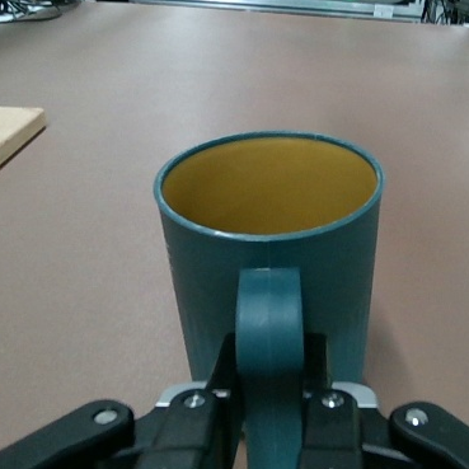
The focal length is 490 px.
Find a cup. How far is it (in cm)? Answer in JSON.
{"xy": [268, 214], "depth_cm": 20.9}
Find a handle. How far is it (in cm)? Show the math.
Position in the image: (268, 298)
Edges: (239, 371), (301, 371)
Apparent size = 301 − 239 = 62 px
Actual size ≈ 1.6 cm
Distance = focal length × actual size / apparent size = 490 × 1.6 / 62 = 12.6 cm
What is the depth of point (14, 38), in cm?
86.6
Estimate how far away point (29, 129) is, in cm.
45.1
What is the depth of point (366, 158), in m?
0.184
